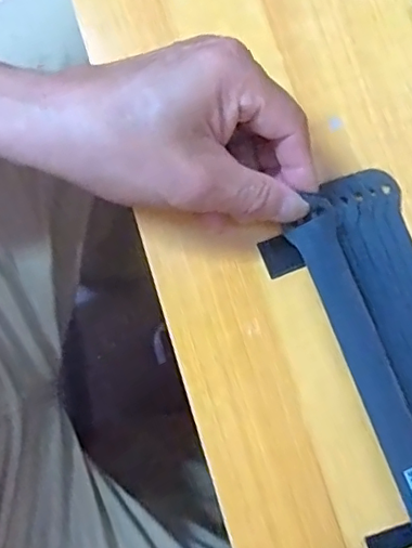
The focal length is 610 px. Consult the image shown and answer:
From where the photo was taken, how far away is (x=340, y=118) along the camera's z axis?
312 millimetres

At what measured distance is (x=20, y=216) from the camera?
0.40 meters

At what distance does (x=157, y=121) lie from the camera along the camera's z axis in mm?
241

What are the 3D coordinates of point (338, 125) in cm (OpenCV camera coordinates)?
(7.0, -7.9, 31.1)

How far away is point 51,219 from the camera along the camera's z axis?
40.9 centimetres

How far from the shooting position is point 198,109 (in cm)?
24.2

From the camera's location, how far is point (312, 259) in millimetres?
303

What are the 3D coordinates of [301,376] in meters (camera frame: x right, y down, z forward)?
(0.049, 0.048, 0.314)

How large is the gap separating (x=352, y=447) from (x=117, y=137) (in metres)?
0.19

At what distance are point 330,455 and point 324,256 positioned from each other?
96mm

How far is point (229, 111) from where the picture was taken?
0.803 feet

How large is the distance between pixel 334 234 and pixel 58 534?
10.09 inches

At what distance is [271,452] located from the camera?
0.32m

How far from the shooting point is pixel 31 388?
0.44 metres

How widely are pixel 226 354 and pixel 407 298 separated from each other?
0.312ft

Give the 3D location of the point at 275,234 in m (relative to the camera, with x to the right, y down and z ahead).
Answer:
(0.036, -0.022, 0.312)
